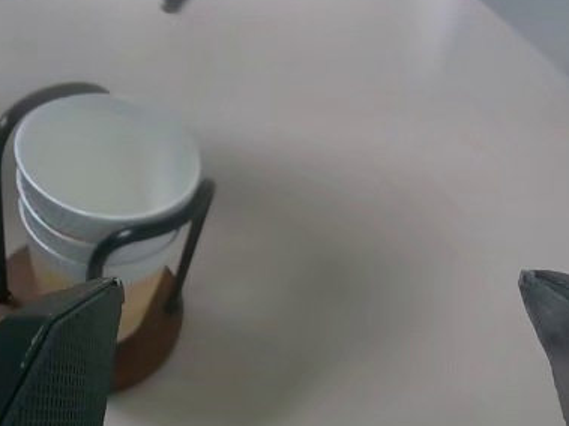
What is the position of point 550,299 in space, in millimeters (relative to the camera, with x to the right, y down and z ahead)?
(42, 14, 93)

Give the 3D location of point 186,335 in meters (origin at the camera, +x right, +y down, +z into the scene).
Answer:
(-0.054, 0.068, 0.323)

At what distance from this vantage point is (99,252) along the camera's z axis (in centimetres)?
21.4

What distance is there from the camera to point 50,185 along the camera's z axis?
208 millimetres

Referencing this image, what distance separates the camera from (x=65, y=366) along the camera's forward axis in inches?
2.92

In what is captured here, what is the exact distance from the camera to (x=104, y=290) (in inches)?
3.72

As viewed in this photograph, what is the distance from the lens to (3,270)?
0.938 feet

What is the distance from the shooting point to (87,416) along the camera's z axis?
0.08m

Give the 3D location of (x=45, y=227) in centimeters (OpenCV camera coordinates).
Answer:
(-8.8, 0.5, 21.6)

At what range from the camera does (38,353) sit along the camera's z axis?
0.07 m

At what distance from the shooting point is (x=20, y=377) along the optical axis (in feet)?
0.21

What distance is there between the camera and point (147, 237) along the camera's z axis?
0.708ft
